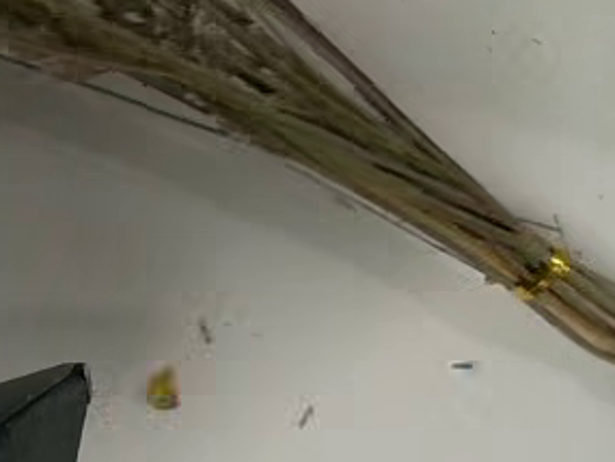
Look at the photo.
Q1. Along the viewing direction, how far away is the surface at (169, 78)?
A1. about 13.7 centimeters

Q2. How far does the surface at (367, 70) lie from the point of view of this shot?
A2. about 15.6 centimeters

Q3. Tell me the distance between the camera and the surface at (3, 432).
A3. about 7.5 centimeters

